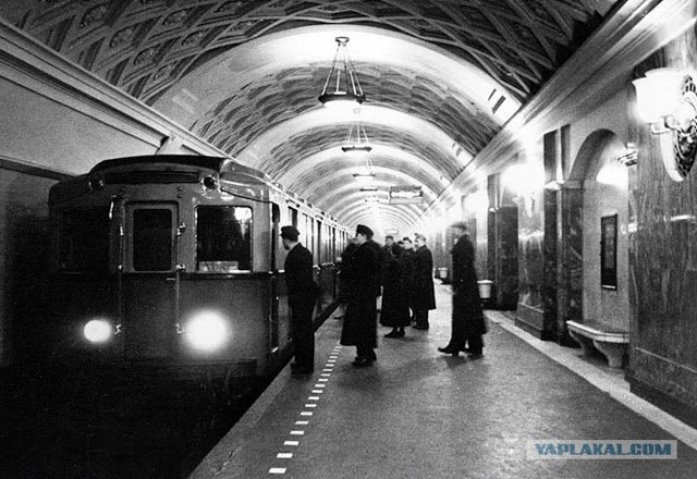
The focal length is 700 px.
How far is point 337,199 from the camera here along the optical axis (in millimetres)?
41688

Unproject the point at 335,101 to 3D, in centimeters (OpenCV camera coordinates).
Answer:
(-24, -266, 1347)

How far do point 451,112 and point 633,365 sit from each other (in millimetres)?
11417

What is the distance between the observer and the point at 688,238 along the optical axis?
19.4ft

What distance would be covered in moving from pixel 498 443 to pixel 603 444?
768 mm

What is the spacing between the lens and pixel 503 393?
6824 millimetres

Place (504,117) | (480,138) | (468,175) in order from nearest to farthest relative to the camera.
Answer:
(504,117), (480,138), (468,175)

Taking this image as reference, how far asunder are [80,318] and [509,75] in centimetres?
882

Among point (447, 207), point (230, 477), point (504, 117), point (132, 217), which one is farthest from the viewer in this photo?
point (447, 207)

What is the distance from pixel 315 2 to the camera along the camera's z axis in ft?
37.8

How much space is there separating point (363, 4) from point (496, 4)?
2662mm

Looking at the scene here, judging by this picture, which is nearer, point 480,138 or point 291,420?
point 291,420

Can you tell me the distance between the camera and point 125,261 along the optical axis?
6.66m

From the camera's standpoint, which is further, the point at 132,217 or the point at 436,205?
the point at 436,205

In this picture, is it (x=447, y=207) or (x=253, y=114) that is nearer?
(x=253, y=114)

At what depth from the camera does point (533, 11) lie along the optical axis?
9453 mm

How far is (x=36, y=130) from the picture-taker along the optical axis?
9.47 meters

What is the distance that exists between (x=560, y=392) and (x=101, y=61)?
8251 millimetres

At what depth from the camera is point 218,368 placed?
656 cm

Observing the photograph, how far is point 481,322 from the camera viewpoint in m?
9.12

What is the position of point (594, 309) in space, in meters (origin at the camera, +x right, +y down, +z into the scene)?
(3.63, 1.04, 10.32)

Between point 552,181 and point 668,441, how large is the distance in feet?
20.9

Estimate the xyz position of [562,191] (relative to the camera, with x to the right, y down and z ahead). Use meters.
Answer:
(3.28, -0.74, 10.67)
